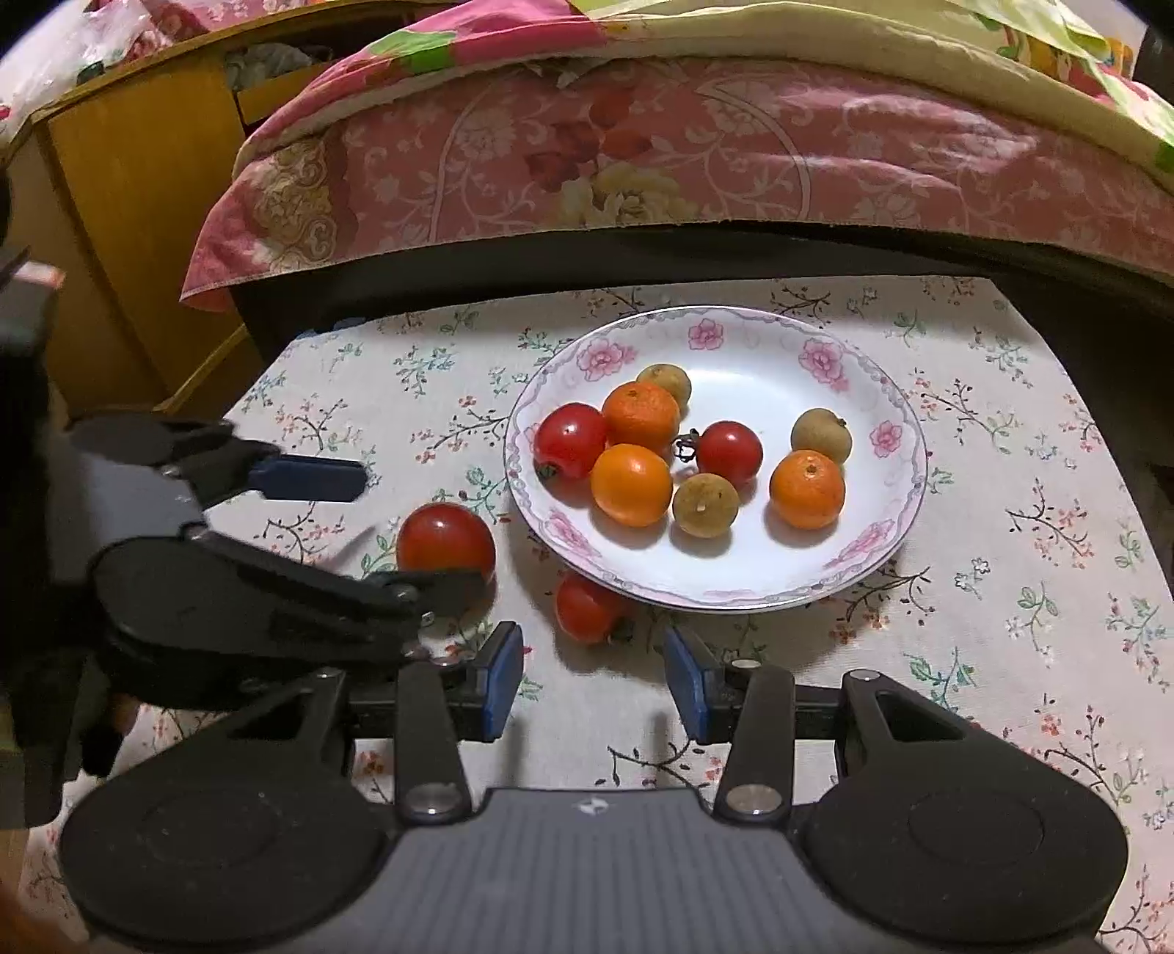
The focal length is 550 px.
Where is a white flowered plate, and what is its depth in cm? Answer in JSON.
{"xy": [749, 353], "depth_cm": 27.9}
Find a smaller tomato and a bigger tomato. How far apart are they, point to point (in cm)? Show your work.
Smaller tomato: at (588, 606), depth ~ 19.3 cm
Bigger tomato: at (446, 544), depth ~ 20.2 cm
Difference in the image plane ~ 5.8 cm
Depth difference = 20.2 - 19.3 = 0.9 cm
Total distance = sqrt(difference in the image plane**2 + depth difference**2) = sqrt(5.8**2 + 0.9**2) = 5.9 cm
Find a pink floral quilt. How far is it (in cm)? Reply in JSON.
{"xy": [661, 147], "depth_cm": 28.2}
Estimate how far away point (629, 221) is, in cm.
31.3
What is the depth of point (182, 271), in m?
0.59
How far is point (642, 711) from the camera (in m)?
0.19
